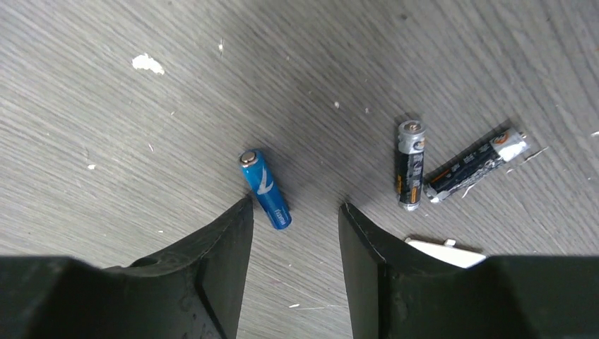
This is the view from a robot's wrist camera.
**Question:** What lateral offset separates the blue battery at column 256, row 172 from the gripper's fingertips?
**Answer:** left by 1.5 cm

